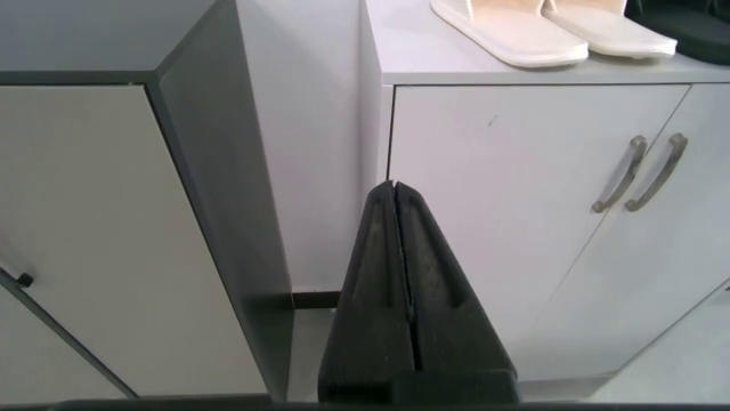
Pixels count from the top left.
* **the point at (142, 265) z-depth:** 17.4 in
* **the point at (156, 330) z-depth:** 21.1 in
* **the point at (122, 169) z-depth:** 14.0 in
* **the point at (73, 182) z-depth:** 14.2 in
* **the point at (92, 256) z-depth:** 16.8 in
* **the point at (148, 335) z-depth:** 21.4 in
